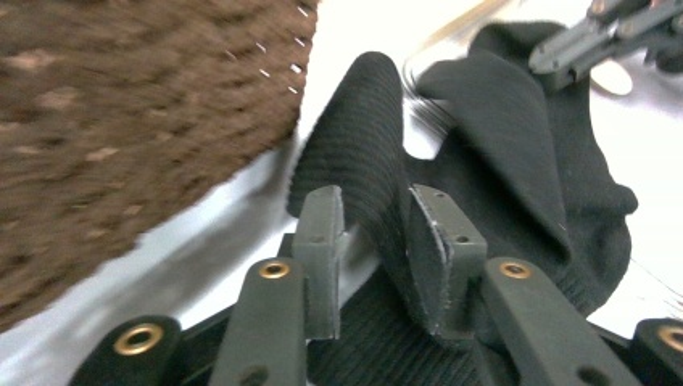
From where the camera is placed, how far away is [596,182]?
0.168 m

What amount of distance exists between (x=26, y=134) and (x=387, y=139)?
8.7cm

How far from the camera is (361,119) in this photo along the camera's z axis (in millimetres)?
109

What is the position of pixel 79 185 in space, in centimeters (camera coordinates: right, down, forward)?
(-6.5, -0.2, 8.7)

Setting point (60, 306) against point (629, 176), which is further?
point (629, 176)

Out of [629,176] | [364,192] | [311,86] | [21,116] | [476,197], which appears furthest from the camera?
[629,176]

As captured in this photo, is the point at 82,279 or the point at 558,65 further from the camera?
the point at 558,65

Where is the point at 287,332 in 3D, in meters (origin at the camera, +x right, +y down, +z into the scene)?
(-0.008, 0.022, 0.054)

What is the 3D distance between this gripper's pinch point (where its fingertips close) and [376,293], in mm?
28

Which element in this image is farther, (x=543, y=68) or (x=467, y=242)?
(x=543, y=68)

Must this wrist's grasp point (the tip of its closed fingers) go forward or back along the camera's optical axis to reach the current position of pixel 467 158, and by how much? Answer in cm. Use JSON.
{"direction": "forward", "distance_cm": 4.4}

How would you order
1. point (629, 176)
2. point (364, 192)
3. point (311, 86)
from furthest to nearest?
point (629, 176) > point (311, 86) > point (364, 192)

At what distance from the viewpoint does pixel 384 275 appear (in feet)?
0.428

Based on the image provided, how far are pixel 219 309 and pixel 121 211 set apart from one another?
0.044m

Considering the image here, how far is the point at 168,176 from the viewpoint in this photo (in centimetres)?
10.9

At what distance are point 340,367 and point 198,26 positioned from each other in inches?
3.90

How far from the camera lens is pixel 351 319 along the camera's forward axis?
0.120 metres

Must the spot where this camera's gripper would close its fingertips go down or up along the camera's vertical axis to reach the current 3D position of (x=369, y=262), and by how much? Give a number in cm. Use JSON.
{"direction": "down", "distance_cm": 2.1}

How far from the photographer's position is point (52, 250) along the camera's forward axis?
91mm

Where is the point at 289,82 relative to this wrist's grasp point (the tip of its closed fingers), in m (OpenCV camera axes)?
(-0.029, -0.046, 0.014)

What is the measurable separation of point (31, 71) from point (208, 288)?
0.081 metres

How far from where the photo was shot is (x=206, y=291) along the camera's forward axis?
0.119m

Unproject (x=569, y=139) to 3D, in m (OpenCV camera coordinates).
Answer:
(0.125, -0.029, 0.189)

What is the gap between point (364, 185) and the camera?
101 millimetres

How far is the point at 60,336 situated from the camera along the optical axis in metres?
0.104

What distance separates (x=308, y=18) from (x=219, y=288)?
0.310 ft
